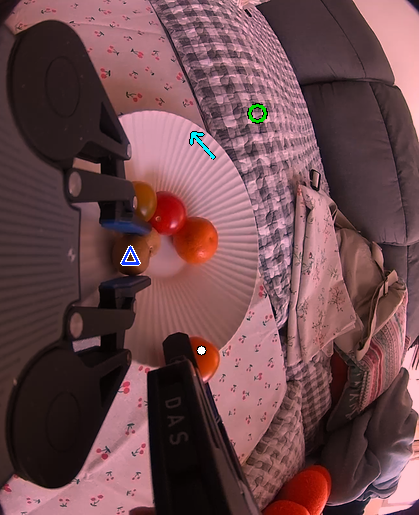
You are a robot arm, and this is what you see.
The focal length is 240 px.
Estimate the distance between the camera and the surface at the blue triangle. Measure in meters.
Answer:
around 0.143 m
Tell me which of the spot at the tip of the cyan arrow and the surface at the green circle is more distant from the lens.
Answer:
the surface at the green circle
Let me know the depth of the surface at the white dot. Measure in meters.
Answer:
around 0.154 m
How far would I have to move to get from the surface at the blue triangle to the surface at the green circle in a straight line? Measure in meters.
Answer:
around 0.276 m
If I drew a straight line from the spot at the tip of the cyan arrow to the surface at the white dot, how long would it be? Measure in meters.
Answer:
around 0.189 m
